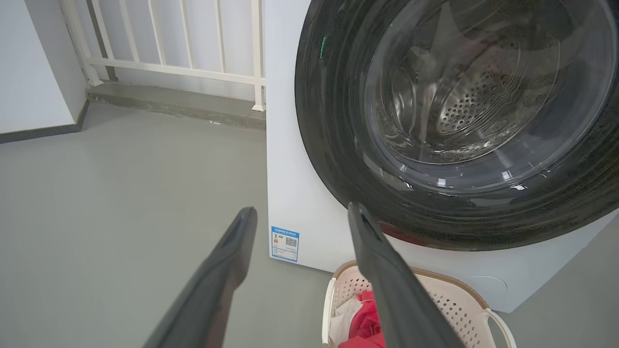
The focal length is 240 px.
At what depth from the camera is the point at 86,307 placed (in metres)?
0.450

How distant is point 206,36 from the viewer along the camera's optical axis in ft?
3.213

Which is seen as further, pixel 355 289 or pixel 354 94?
pixel 355 289

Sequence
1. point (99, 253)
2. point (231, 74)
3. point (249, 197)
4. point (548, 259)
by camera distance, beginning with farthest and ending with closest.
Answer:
point (231, 74) → point (249, 197) → point (99, 253) → point (548, 259)

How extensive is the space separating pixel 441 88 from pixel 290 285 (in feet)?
1.599

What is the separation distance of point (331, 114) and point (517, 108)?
10.35 inches

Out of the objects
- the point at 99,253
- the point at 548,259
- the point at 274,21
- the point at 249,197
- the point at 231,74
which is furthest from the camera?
the point at 231,74

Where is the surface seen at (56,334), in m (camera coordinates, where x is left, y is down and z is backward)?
(0.468, 0.309, -0.401)

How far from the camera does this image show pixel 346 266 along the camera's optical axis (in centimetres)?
43.6

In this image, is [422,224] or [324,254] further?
[324,254]

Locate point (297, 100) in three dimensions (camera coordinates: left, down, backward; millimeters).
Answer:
(15, -93, -324)

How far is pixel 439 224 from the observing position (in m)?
0.359

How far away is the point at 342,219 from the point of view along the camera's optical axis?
1.484 feet

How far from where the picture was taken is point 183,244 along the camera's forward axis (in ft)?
1.974

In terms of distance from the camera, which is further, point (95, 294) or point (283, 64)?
point (95, 294)

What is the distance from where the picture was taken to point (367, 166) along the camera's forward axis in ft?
1.213

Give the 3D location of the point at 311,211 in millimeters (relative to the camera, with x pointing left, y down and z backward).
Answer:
(-6, 85, -460)

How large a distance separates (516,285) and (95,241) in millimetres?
966

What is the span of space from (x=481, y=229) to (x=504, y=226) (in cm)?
2.9

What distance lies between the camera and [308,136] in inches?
13.63

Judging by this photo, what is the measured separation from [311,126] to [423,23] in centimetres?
19.1

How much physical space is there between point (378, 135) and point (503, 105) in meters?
0.176

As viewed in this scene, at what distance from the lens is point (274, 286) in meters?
0.527
